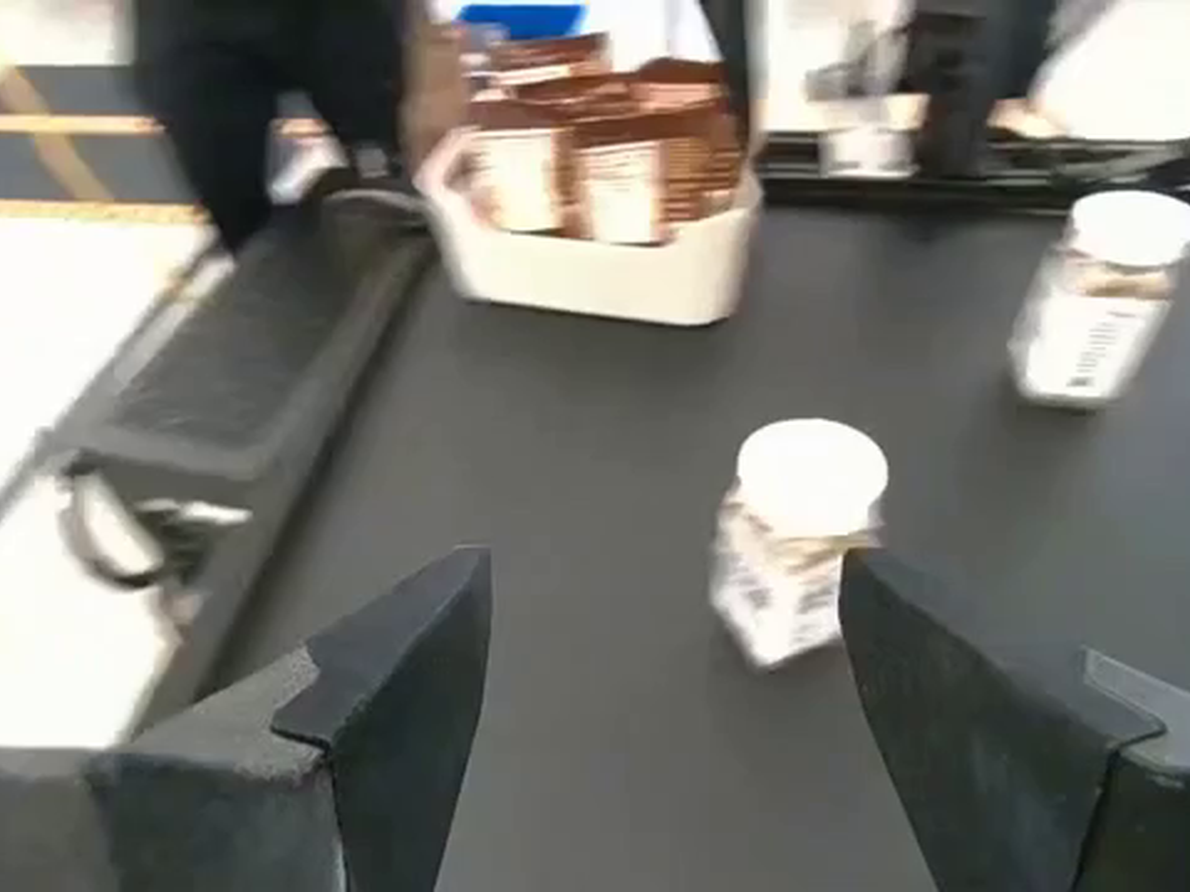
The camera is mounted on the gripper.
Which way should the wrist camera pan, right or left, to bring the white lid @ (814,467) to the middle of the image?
right
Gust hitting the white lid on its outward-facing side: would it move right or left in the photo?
left
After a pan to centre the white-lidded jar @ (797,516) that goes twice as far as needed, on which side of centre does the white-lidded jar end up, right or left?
left
